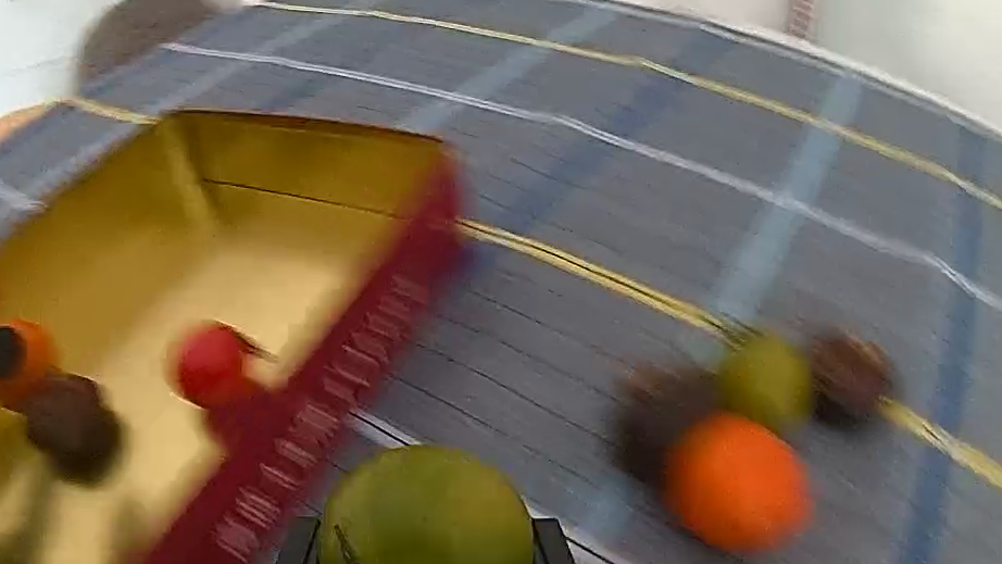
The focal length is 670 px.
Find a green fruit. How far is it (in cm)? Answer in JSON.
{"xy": [424, 533], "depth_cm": 9.7}
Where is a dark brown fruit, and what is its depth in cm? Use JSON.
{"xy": [852, 371], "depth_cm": 19.6}
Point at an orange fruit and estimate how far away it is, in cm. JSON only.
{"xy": [738, 484], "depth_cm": 16.7}
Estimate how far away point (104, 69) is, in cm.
140.6
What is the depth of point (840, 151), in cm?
32.3
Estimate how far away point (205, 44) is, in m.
0.530
